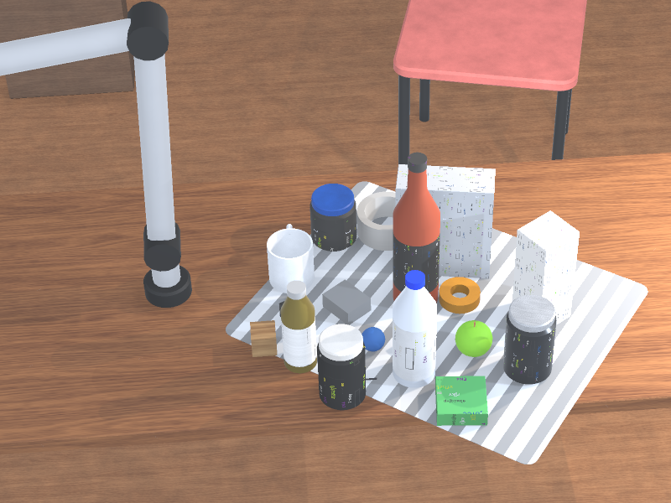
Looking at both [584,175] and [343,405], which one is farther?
[584,175]

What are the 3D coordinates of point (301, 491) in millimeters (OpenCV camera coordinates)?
(-73, 518, 3389)

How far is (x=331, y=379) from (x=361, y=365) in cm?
5.1

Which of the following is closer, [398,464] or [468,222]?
[468,222]

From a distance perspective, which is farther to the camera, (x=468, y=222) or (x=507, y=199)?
(x=507, y=199)

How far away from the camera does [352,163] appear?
4.199 metres

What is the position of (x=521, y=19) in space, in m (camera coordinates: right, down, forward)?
(0.457, -0.571, 3.868)

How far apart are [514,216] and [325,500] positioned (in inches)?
35.53

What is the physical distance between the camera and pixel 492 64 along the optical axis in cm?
373.4

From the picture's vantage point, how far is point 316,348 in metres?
2.517

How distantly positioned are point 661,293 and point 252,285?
0.688 meters

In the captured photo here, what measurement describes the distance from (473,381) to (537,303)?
0.159m

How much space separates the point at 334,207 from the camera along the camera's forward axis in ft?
8.747

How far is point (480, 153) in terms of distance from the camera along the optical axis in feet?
13.826

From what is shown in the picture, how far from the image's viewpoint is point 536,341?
2.416 metres

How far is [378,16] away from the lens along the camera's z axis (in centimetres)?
470.0

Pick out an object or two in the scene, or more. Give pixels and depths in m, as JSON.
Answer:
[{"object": "ball", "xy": [373, 339], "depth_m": 2.524}]

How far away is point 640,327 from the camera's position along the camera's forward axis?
2577mm
